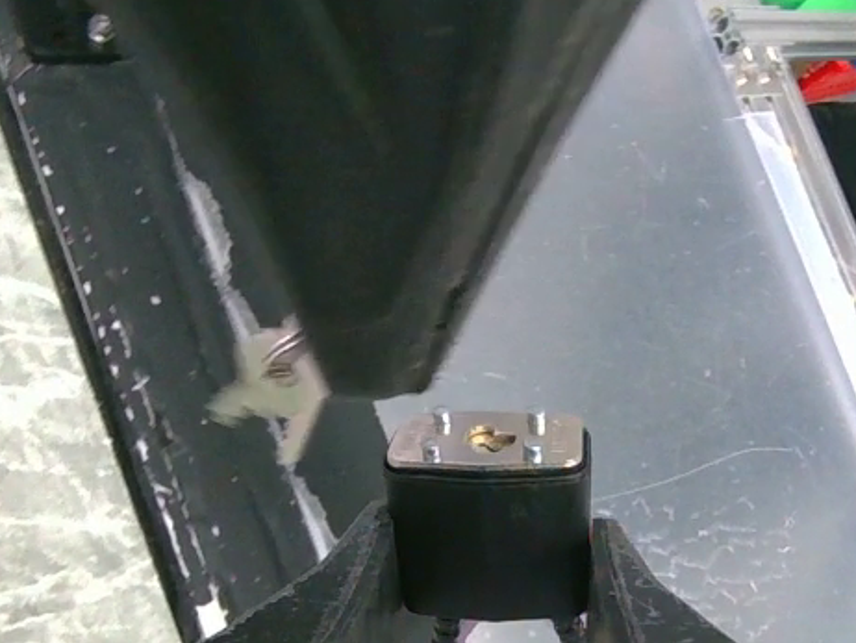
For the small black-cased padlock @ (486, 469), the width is 3.1 centimetres.
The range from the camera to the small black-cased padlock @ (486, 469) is 12.1 centimetres.
